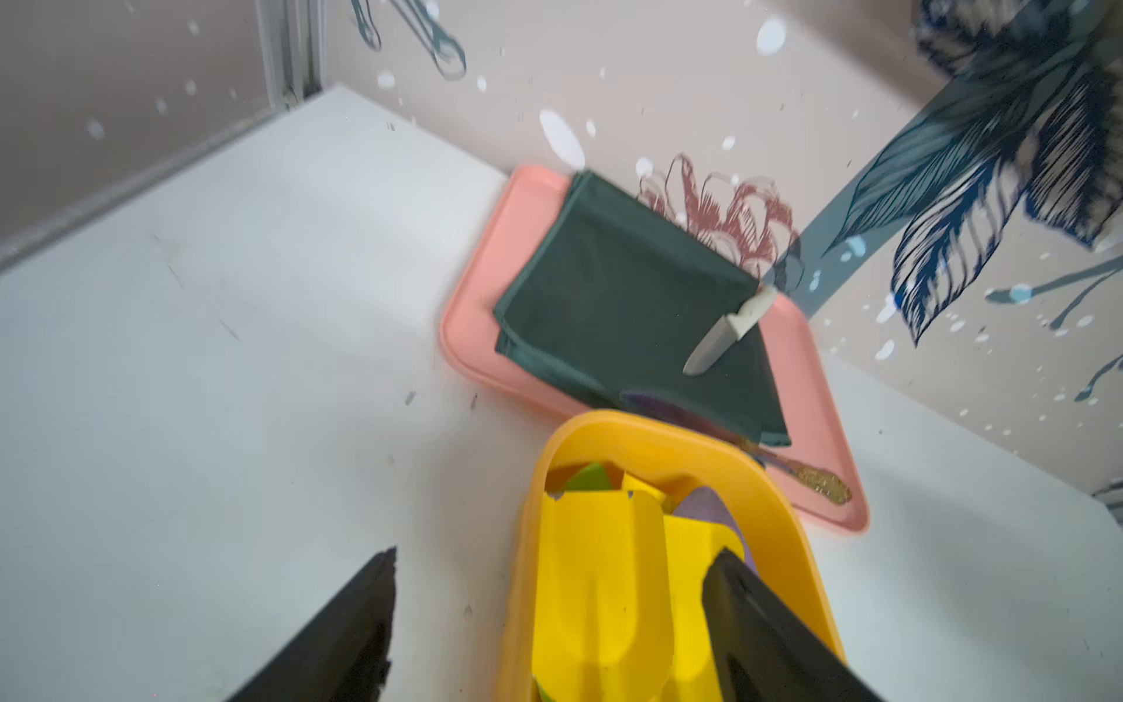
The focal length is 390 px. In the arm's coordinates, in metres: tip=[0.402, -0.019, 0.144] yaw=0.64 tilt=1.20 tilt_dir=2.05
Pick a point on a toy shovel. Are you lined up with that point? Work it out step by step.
Toy shovel: pixel (598, 583)
Going straight down, the gripper lands at: (448, 630)
Error right in the picture ≈ 0.057 m
Error up in the picture ≈ 0.015 m
Picture right, in the arm's axes = (cos(yaw), sin(yaw)) = (cos(0.64), sin(0.64)) = (0.802, 0.597)
Picture up, in the arm's axes = (-sin(yaw), cos(yaw)) = (-0.597, 0.802)
Move = error right × picture right + error up × picture up = 0.057 × (0.802, 0.597) + 0.015 × (-0.597, 0.802) = (0.037, 0.046) m
Goal = tip + move = (0.402, -0.019) + (0.037, 0.046) = (0.439, 0.027) m
Distance to move = √(0.037² + 0.046²) = 0.059 m
Lined up (within 0.02 m)? 0.059 ≥ 0.02, so no
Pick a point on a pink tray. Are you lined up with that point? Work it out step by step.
Pink tray: pixel (467, 328)
Going straight down, the gripper lands at: (448, 630)
Error right in the picture ≈ -0.018 m, ignoring height (the point only appears right of the landing spot because of the viewpoint)
Error up in the picture ≈ 0.164 m
Picture right, in the arm's axes = (cos(yaw), sin(yaw)) = (cos(0.64), sin(0.64)) = (0.802, 0.597)
Picture up, in the arm's axes = (-sin(yaw), cos(yaw)) = (-0.597, 0.802)
Move = error right × picture right + error up × picture up = -0.018 × (0.802, 0.597) + 0.164 × (-0.597, 0.802) = (-0.112, 0.121) m
Goal = tip + move = (0.402, -0.019) + (-0.112, 0.121) = (0.290, 0.102) m
Distance to move = √((-0.112)² + 0.121²) = 0.165 m
Lined up (within 0.02 m)? 0.165 ≥ 0.02, so no
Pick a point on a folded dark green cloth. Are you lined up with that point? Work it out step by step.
Folded dark green cloth: pixel (620, 305)
Going straight down, the gripper lands at: (448, 630)
Error right in the picture ≈ 0.109 m
Error up in the picture ≈ 0.229 m
Picture right, in the arm's axes = (cos(yaw), sin(yaw)) = (cos(0.64), sin(0.64)) = (0.802, 0.597)
Picture up, in the arm's axes = (-sin(yaw), cos(yaw)) = (-0.597, 0.802)
Move = error right × picture right + error up × picture up = 0.109 × (0.802, 0.597) + 0.229 × (-0.597, 0.802) = (-0.049, 0.249) m
Goal = tip + move = (0.402, -0.019) + (-0.049, 0.249) = (0.353, 0.230) m
Distance to move = √((-0.049)² + 0.249²) = 0.254 m
Lined up (within 0.02 m)? 0.254 ≥ 0.02, so no
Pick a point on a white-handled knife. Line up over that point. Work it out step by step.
White-handled knife: pixel (730, 332)
Going straight down, the gripper lands at: (448, 630)
Error right in the picture ≈ 0.233 m
Error up in the picture ≈ 0.237 m
Picture right, in the arm's axes = (cos(yaw), sin(yaw)) = (cos(0.64), sin(0.64)) = (0.802, 0.597)
Picture up, in the arm's axes = (-sin(yaw), cos(yaw)) = (-0.597, 0.802)
Move = error right × picture right + error up × picture up = 0.233 × (0.802, 0.597) + 0.237 × (-0.597, 0.802) = (0.045, 0.329) m
Goal = tip + move = (0.402, -0.019) + (0.045, 0.329) = (0.447, 0.310) m
Distance to move = √(0.045² + 0.329²) = 0.332 m
Lined up before moving (within 0.02 m)? 0.332 ≥ 0.02, so no
